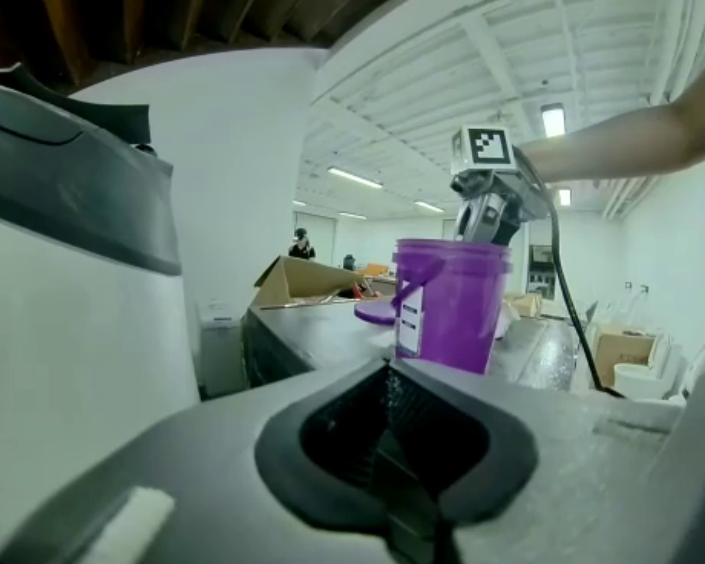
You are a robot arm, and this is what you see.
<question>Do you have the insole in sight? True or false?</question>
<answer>False</answer>
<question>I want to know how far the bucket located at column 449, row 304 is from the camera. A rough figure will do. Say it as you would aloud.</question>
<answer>Twenty-five centimetres</answer>
